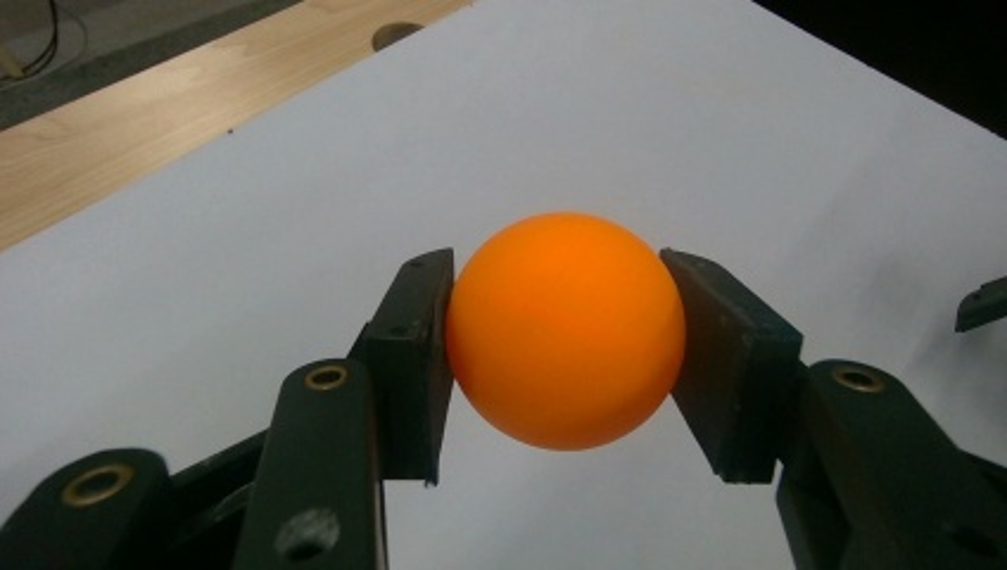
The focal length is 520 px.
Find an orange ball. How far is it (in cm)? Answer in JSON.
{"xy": [564, 309], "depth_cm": 8.2}
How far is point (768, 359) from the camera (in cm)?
7.4
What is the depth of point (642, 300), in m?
0.085
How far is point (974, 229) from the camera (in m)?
0.329
